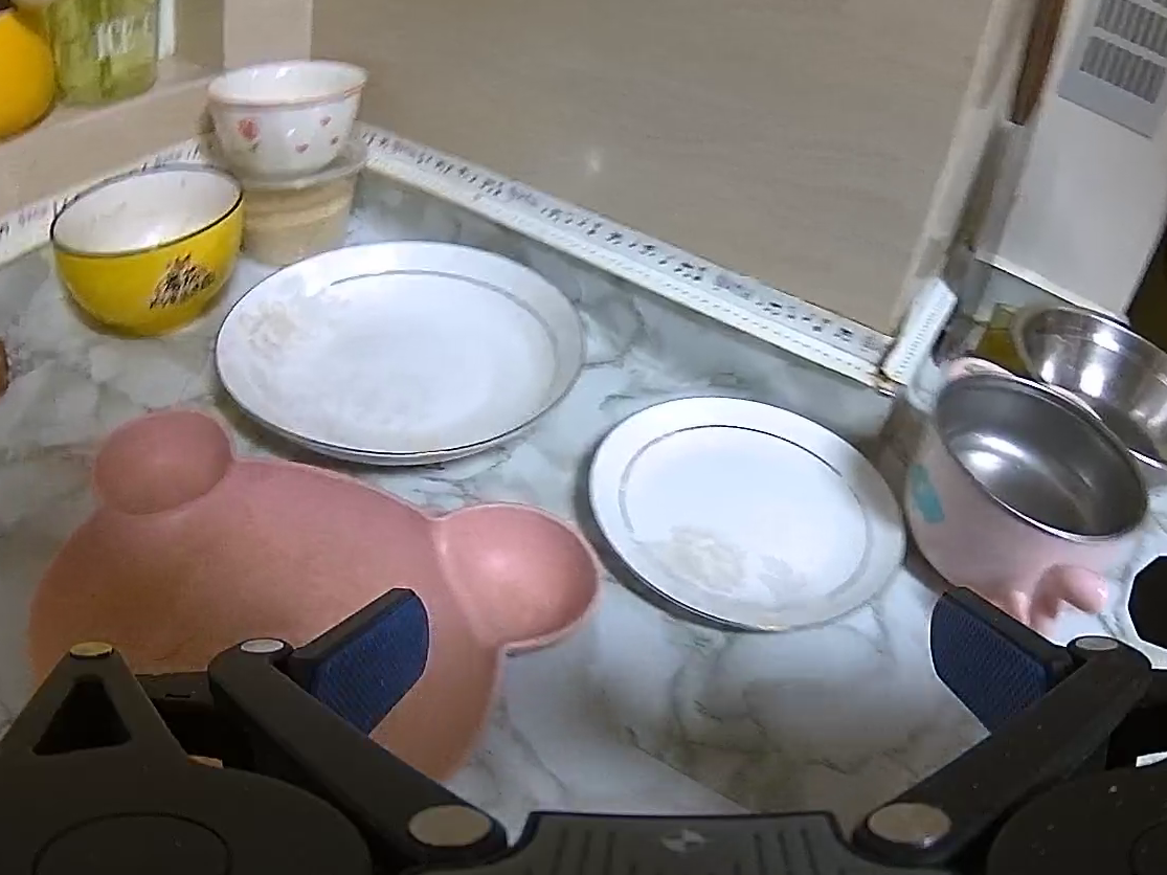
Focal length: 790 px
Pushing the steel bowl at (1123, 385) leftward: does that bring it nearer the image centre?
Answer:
yes
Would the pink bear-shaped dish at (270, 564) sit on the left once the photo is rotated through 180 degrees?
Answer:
no
